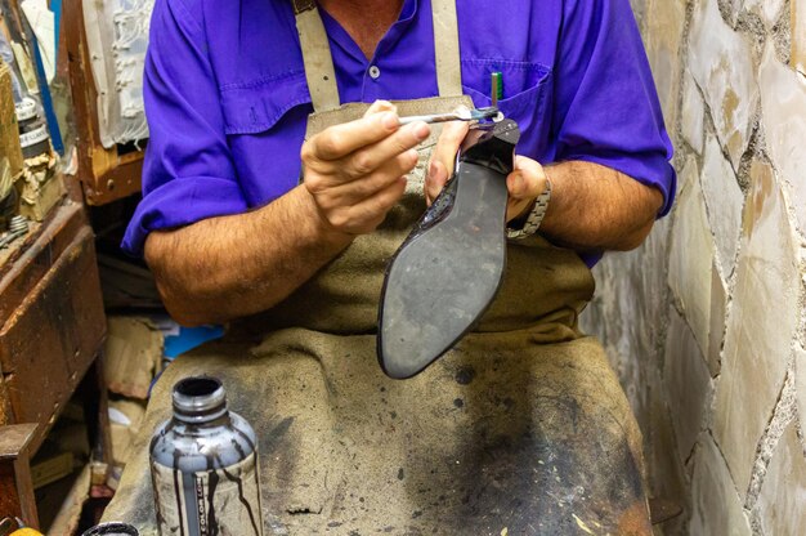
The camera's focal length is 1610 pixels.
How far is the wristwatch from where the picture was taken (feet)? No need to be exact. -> about 5 feet
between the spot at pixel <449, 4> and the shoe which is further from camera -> the spot at pixel <449, 4>
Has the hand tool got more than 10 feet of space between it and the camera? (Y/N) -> N
